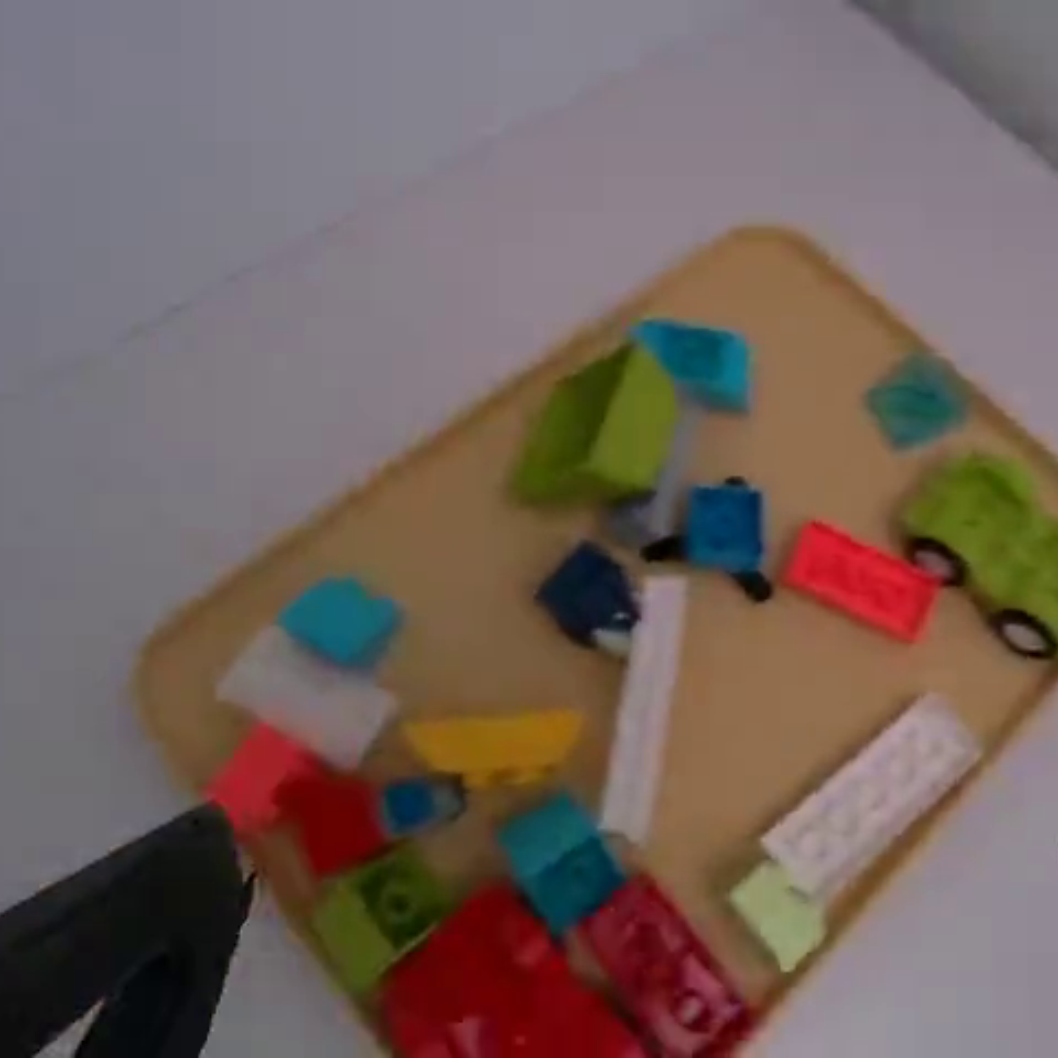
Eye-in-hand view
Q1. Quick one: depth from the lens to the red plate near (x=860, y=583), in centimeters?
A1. 37.9 centimeters

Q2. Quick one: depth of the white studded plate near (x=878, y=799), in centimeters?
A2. 34.0 centimeters

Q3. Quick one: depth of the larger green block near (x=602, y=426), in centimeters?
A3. 35.7 centimeters

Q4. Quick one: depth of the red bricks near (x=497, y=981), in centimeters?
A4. 28.9 centimeters

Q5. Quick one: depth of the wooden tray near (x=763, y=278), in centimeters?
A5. 45.0 centimeters

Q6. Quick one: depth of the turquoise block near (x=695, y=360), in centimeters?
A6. 40.0 centimeters

